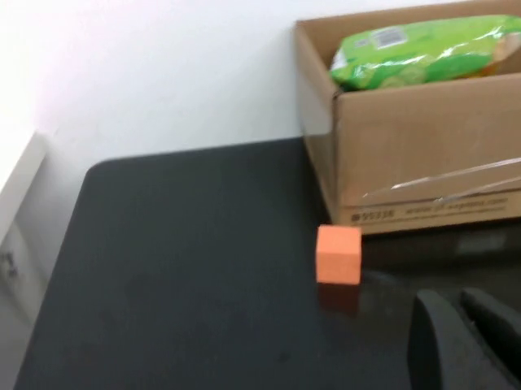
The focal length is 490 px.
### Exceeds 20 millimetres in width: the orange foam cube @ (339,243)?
yes

